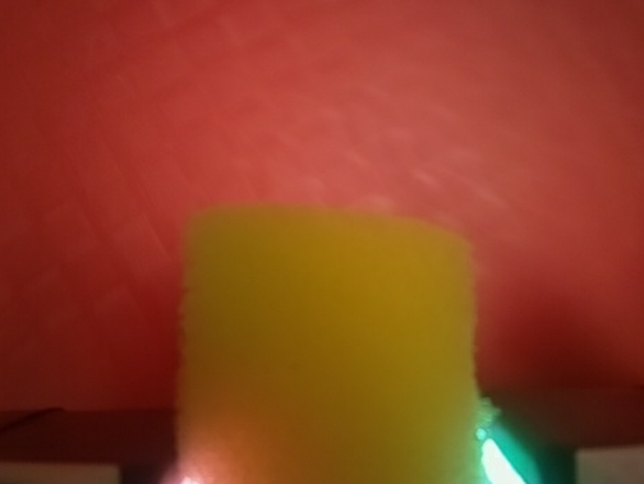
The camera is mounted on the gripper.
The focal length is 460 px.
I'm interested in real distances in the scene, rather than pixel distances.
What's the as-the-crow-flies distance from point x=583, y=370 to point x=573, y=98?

About 5.2 cm apart.

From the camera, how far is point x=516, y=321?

8.3 cm from the camera.

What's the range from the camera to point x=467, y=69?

Looks like 8.6 cm.

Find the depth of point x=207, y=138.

Depth: 8.2 cm.

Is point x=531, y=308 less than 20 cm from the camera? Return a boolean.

true

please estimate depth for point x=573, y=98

It's about 8.7 cm away.

